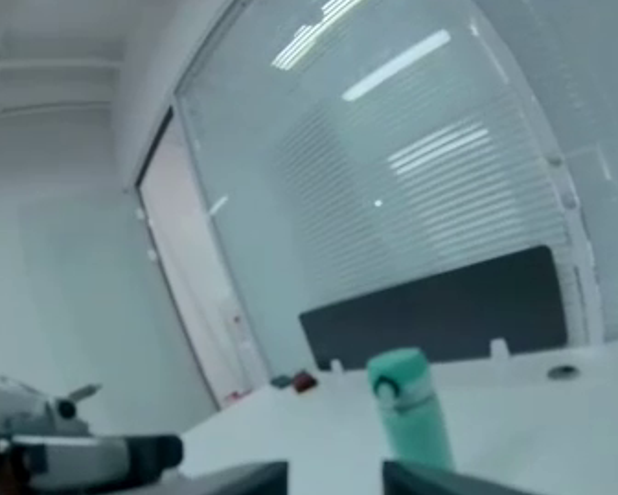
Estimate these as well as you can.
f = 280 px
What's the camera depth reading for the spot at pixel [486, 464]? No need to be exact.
263 millimeters
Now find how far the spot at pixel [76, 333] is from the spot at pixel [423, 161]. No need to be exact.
2131 millimeters
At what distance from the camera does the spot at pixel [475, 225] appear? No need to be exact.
613 millimeters
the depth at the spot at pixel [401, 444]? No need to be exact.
207 millimeters
